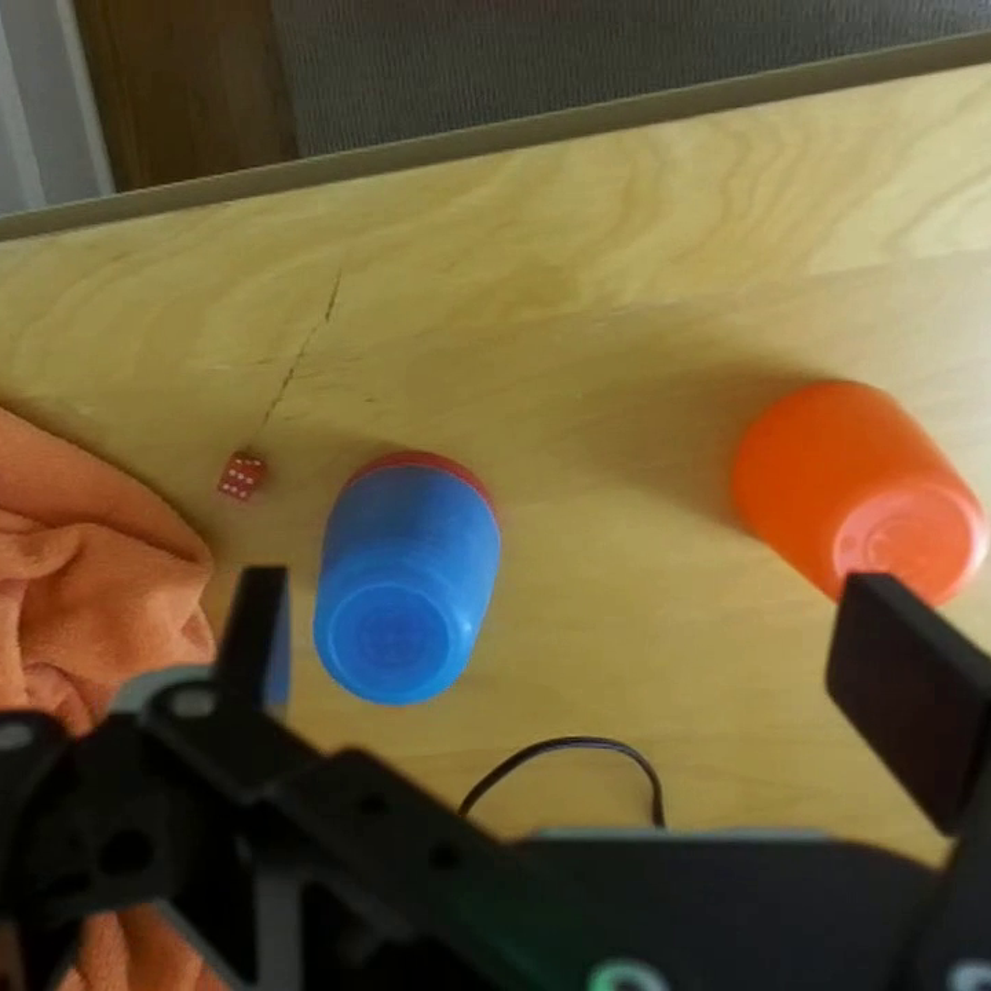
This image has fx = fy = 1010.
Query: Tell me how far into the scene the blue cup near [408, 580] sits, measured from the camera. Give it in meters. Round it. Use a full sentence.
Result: Relative to the camera, the blue cup near [408, 580] sits at a depth of 0.35 meters.
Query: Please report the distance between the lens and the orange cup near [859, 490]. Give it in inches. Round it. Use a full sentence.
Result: The camera is separated from the orange cup near [859, 490] by 13 inches.
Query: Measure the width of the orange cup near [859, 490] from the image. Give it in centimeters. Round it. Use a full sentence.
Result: The true width of the orange cup near [859, 490] is 7 centimeters.
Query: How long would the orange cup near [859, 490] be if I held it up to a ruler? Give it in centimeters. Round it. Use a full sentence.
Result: The real-world length of the orange cup near [859, 490] comes to approximately 10 centimeters.
